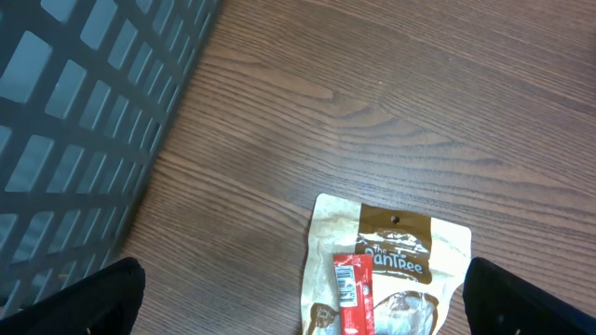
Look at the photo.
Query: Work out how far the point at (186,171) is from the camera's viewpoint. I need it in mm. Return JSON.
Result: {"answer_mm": 296}
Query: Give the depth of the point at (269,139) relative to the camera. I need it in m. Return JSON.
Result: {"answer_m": 0.303}
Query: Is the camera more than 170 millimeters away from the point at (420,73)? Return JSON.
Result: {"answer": true}
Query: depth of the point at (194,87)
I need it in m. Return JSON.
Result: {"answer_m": 0.307}
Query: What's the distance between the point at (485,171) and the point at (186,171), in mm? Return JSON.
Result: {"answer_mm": 301}
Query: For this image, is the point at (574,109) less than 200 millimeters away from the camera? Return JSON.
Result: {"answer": false}
